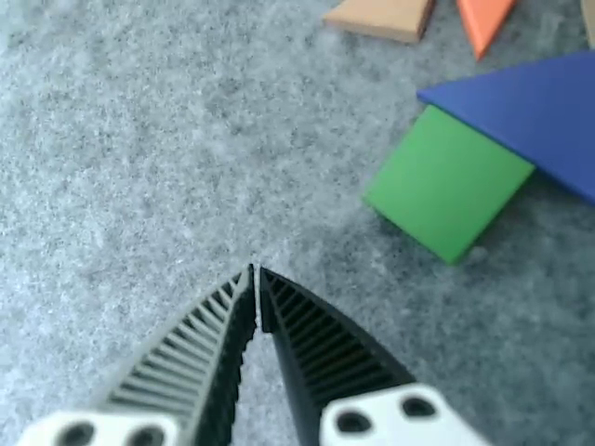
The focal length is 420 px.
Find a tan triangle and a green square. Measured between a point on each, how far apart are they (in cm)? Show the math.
Tan triangle: pixel (381, 17), depth ≈ 13.9 cm
Green square: pixel (446, 181), depth ≈ 12.5 cm
Gap in the image plane ≈ 5.8 cm
Depth gap = 13.9 - 12.5 = 1.4 cm
Total distance = sqrt(gap in the image plane^2 + depth gap^2) = sqrt(5.8^2 + 1.4^2) = 6.0 cm
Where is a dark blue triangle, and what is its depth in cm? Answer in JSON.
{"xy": [530, 111], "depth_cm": 11.9}
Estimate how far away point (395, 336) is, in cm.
13.6
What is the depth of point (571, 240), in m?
0.121
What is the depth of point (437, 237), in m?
0.125
